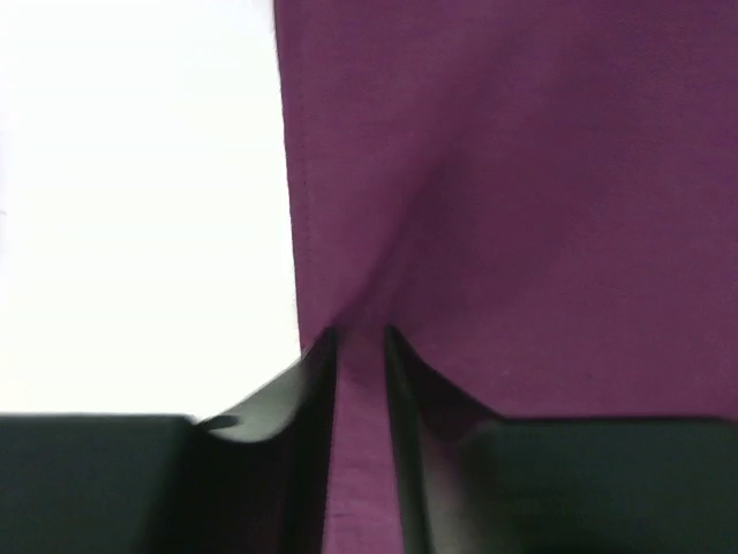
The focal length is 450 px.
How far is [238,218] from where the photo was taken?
5.49 inches

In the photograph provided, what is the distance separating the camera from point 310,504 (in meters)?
0.066

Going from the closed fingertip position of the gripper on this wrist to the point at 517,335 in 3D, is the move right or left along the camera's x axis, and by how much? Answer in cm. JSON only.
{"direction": "right", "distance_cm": 4.9}

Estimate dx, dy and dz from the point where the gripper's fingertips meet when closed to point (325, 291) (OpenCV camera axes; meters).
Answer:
(-0.011, -0.015, -0.006)

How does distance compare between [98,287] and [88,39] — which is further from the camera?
[98,287]

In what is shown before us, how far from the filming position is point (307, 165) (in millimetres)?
129

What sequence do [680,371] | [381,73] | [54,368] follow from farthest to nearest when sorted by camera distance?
[54,368] → [680,371] → [381,73]

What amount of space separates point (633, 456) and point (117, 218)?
0.154m

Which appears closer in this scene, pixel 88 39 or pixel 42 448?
pixel 42 448

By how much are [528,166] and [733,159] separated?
0.167 ft

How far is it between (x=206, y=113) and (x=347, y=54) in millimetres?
44

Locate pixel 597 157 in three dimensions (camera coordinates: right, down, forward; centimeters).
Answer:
(6.2, -3.1, 11.8)

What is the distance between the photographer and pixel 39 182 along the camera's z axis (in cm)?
14.4

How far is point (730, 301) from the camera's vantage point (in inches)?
5.02

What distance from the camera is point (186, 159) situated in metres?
0.134

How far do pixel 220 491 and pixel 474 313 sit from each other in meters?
0.114

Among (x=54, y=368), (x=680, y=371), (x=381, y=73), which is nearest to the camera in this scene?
(x=381, y=73)

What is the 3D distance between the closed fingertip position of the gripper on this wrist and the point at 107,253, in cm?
9.0

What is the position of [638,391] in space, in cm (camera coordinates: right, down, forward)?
(8.8, 3.8, 14.2)

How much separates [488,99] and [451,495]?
0.330 feet

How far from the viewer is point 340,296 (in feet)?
0.470

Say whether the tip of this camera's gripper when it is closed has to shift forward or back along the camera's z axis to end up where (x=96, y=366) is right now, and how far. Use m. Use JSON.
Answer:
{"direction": "forward", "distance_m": 0.022}

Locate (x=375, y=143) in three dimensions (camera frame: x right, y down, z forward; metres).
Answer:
(0.003, -0.036, 0.124)

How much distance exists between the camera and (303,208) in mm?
135

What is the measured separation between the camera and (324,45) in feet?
0.380

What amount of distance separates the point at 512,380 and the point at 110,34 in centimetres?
15.9
